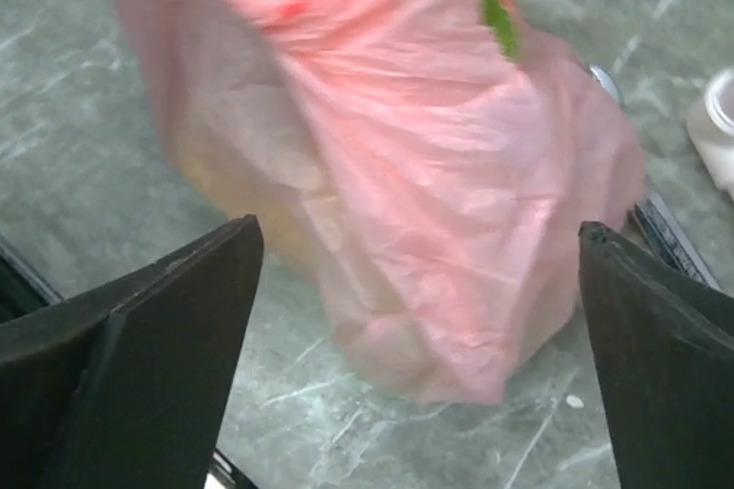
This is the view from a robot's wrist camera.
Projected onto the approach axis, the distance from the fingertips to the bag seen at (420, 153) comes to 47 millimetres.
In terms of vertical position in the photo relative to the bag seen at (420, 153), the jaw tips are further down.
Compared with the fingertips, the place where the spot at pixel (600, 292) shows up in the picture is lower.
